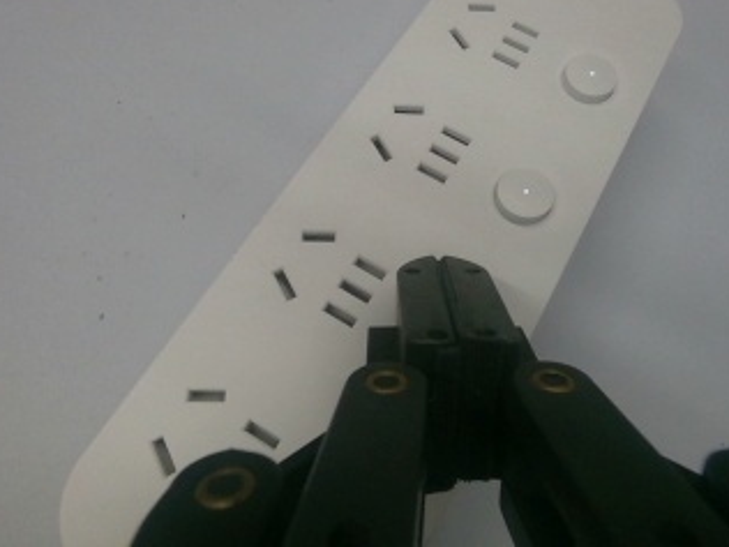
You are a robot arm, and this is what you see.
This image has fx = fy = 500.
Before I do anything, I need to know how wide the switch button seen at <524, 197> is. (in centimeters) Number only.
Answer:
1.4
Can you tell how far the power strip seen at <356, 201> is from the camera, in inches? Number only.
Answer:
4.7
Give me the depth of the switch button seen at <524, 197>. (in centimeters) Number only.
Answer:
11.9
